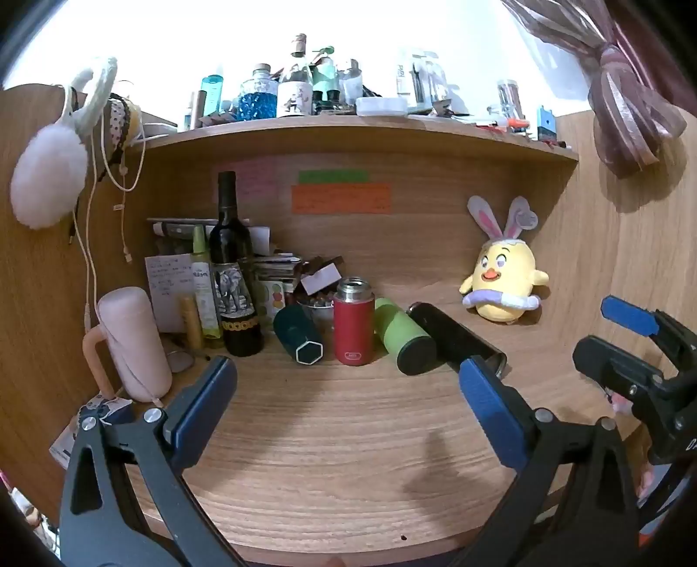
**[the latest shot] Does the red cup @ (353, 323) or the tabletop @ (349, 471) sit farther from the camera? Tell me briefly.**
That's the red cup.

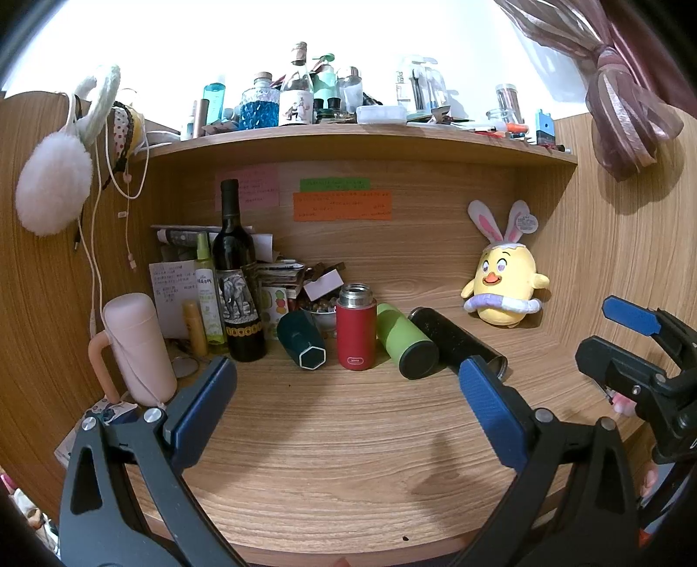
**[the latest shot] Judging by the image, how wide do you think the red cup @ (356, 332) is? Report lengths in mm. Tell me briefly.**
I'd estimate 58 mm.

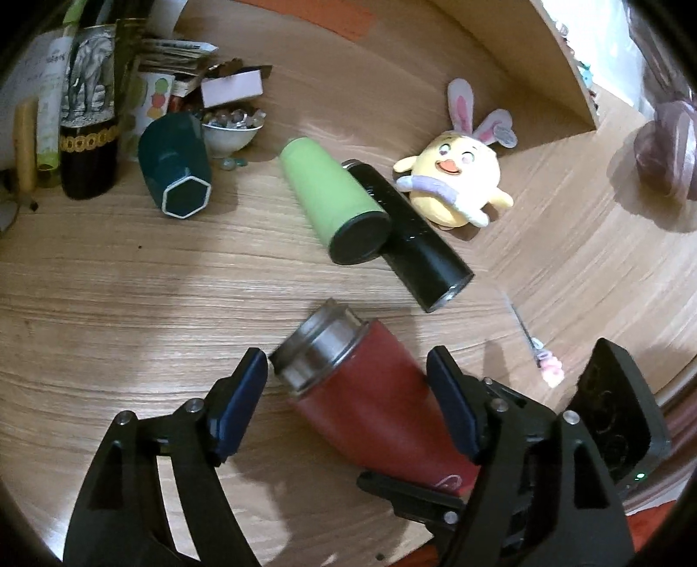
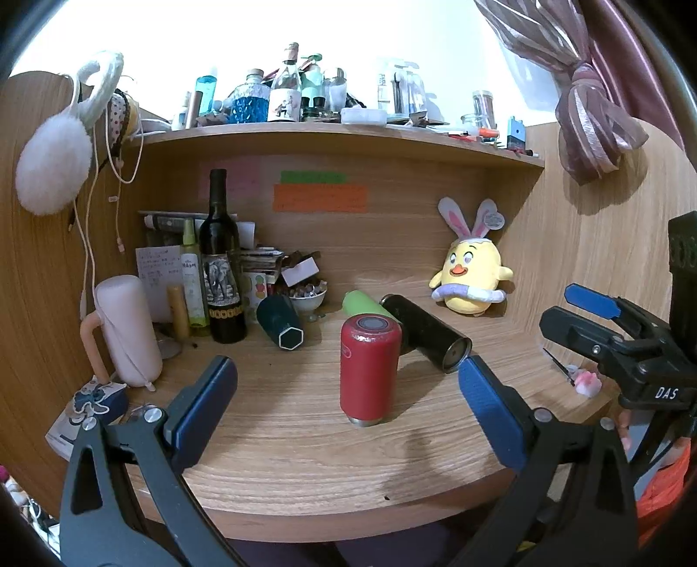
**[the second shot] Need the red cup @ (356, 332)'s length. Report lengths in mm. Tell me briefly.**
Looks like 134 mm.

